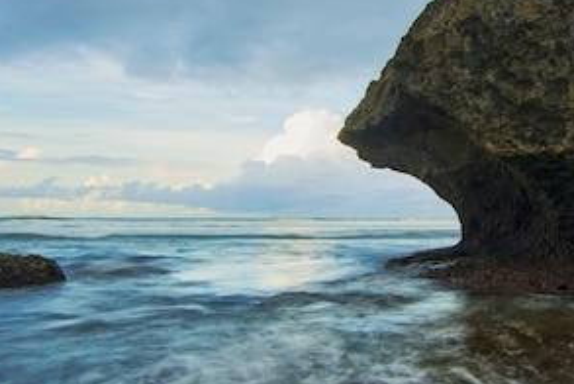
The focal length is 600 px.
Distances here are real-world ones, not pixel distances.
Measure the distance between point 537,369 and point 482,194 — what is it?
300 inches

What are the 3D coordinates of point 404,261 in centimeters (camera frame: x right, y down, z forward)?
(318, 186, 1562)

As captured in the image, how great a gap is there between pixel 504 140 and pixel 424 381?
5.38 meters

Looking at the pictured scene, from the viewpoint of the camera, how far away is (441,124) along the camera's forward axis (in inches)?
441

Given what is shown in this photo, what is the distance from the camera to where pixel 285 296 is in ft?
37.2

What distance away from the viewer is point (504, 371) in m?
5.28

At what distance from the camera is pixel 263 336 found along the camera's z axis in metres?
7.75

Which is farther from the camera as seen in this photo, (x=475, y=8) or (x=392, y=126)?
(x=392, y=126)

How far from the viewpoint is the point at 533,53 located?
875 centimetres

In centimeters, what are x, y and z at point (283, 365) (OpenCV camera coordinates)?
(-1, 177, 614)

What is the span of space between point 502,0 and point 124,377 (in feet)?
24.2

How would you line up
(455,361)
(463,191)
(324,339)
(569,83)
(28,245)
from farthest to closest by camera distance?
(28,245) → (463,191) → (569,83) → (324,339) → (455,361)

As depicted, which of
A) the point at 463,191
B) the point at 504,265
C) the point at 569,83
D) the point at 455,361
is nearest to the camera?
the point at 455,361

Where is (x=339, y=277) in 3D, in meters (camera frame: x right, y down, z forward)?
(1.36, 2.10, 14.62)

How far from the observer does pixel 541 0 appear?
874cm

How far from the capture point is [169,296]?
11.9m

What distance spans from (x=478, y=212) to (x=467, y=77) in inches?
177

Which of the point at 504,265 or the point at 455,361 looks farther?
the point at 504,265

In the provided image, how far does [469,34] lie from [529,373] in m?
5.94

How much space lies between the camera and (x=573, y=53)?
335 inches

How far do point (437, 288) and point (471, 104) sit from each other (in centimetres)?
366

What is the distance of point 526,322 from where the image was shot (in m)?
7.45

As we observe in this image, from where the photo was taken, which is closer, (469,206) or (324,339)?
(324,339)
